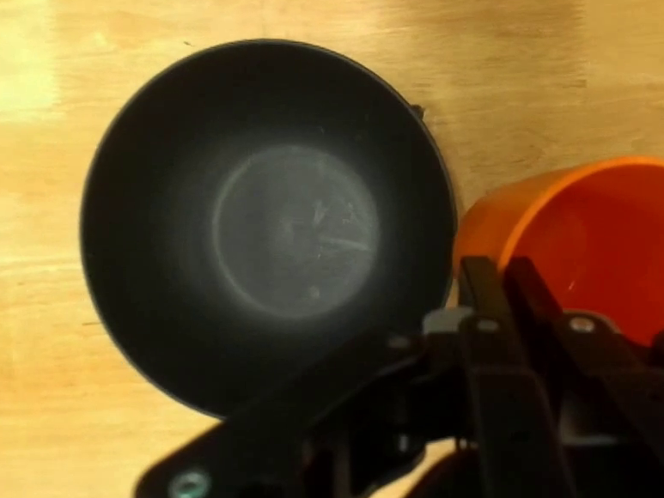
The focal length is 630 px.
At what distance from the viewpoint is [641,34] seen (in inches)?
12.11

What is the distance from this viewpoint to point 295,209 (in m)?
0.345

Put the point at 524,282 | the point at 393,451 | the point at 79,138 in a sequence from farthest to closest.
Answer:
the point at 79,138 → the point at 524,282 → the point at 393,451

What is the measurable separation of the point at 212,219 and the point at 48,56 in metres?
0.133

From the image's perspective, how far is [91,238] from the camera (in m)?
0.300

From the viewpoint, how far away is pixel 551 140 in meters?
0.319

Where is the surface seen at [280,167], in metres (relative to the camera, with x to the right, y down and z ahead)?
(-0.028, -0.045, 0.346)

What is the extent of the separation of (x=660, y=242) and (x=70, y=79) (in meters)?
0.318

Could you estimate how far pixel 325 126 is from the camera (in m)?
0.331

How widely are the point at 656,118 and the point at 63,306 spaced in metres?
0.339

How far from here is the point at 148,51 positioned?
35.7 cm

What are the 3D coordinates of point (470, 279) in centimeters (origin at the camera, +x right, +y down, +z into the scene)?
(3.3, 0.7, 15.0)

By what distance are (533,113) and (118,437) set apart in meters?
0.291

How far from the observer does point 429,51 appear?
32.8 cm

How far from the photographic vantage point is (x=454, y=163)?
329 millimetres

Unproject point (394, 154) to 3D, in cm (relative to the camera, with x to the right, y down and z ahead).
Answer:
(3.1, -4.7, 30.9)

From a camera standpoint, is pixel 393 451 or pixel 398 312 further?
pixel 398 312

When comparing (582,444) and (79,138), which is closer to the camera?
(582,444)

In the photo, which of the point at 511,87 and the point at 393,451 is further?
the point at 511,87

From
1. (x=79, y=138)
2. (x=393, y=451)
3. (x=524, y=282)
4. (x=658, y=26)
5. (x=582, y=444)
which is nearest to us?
(x=582, y=444)

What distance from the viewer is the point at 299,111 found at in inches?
12.80

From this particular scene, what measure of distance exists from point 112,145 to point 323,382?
22.0 cm

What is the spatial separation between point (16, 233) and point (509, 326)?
0.332 metres
